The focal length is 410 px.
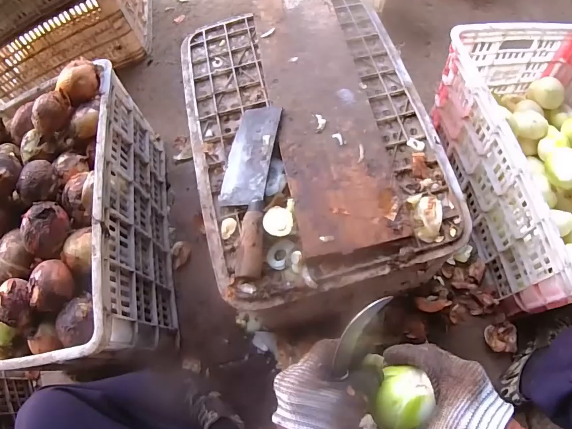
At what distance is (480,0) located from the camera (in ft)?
3.40

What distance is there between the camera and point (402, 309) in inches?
28.55

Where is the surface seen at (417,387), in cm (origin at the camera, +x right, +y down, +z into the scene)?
(11.8, 15.8, 33.6)

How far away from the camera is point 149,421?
1.316 feet

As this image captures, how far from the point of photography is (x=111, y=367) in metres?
0.65

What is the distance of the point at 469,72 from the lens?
0.61 m

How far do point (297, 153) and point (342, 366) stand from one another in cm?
31.4

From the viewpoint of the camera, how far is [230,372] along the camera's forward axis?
0.74 m

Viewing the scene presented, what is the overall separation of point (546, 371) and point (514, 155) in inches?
13.86

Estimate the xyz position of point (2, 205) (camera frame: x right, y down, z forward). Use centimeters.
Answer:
(-48.2, -2.8, 56.6)

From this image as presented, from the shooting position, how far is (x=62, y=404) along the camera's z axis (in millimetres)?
289

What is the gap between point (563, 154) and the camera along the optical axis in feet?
2.05

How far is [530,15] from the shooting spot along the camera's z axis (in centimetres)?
98.9

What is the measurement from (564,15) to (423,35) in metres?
0.53

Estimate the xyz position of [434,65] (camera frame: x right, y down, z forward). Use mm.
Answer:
(360, -382, 928)
